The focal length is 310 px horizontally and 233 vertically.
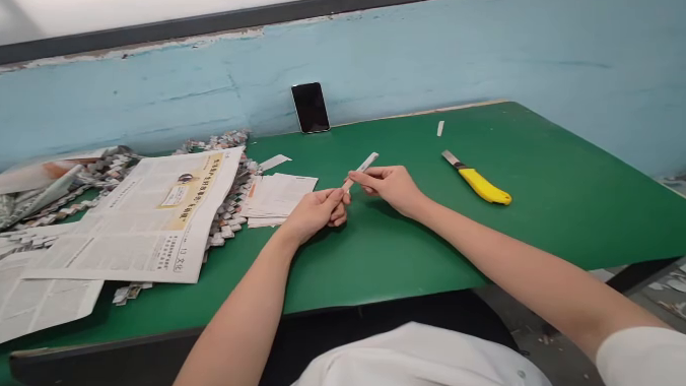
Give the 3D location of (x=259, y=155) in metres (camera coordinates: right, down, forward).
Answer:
(-0.210, -0.125, 0.768)

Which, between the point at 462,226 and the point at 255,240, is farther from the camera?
the point at 255,240

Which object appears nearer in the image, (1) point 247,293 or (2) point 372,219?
(1) point 247,293

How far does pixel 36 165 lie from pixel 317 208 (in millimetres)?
756

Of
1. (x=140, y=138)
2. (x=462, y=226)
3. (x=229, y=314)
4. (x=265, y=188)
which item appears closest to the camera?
(x=229, y=314)

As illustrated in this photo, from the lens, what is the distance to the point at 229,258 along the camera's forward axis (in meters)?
0.53

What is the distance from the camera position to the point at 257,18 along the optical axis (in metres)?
0.62

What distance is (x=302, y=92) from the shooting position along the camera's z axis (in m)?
0.79

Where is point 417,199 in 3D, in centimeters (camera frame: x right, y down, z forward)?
(11.7, 1.2, 50.6)

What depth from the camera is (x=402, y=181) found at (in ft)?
1.71

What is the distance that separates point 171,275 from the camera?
19.38 inches

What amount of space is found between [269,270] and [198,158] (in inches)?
17.09

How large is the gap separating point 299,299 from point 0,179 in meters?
0.81

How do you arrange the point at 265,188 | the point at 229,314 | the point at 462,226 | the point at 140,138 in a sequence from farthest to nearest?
the point at 140,138
the point at 265,188
the point at 462,226
the point at 229,314

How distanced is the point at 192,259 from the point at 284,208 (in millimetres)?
200

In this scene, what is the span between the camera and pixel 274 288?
43.3 cm

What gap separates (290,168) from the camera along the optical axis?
28.16 inches

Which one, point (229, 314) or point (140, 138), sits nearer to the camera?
point (229, 314)

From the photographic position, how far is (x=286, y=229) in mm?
475

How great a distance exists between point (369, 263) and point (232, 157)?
407mm

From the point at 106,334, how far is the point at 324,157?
0.57 meters

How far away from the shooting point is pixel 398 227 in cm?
55.1

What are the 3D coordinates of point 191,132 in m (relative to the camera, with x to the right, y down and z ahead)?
(-0.429, -0.227, 0.850)
